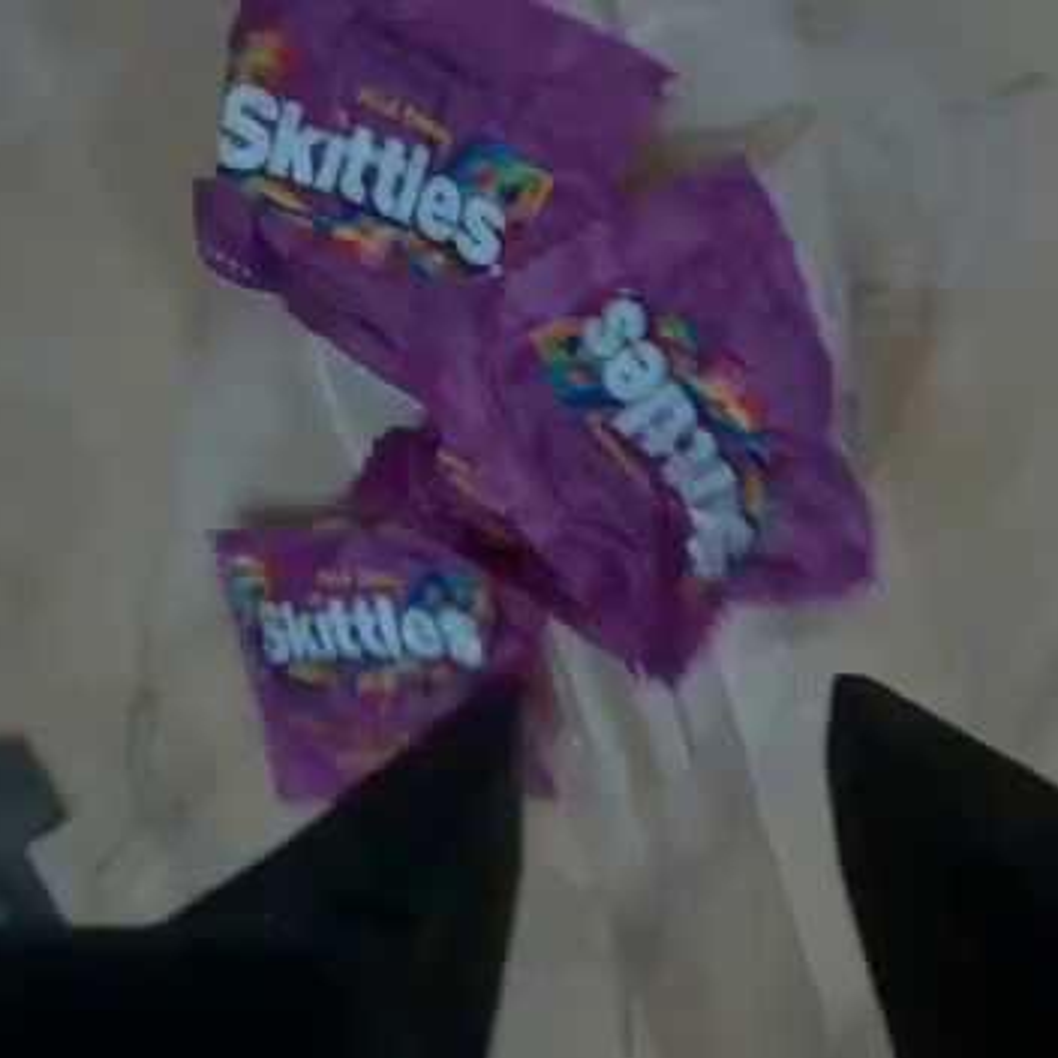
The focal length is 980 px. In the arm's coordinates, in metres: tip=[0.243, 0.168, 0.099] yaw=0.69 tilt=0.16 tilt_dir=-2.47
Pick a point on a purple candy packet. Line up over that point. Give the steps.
Purple candy packet: pixel (629, 395)
Where the gripper would land: (685, 507)
Offset right in the image ≈ -0.010 m
Offset up in the image ≈ 0.019 m
Image right, in the arm's axes = (cos(yaw), sin(yaw)) = (cos(0.69), sin(0.69)) = (0.771, 0.637)
Image up, in the arm's axes = (-sin(yaw), cos(yaw)) = (-0.637, 0.771)
Move = offset right × image right + offset up × image up = -0.010 × (0.771, 0.637) + 0.019 × (-0.637, 0.771) = (-0.020, 0.008) m
Target = tip + move = (0.243, 0.168) + (-0.020, 0.008) = (0.223, 0.176) m
Distance to move = √((-0.020)² + 0.008²) = 0.022 m
Lined up already (within 0.02 m)? 0.022 ≥ 0.02, so no
